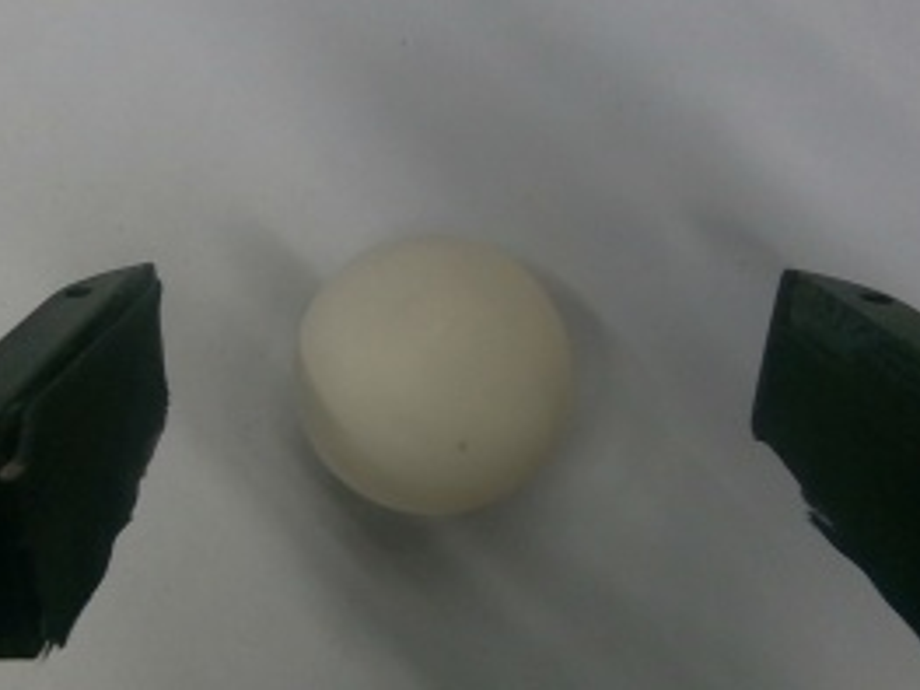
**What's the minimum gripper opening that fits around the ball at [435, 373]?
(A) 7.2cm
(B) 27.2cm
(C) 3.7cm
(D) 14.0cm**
C

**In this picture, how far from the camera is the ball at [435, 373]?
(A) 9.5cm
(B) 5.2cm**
A

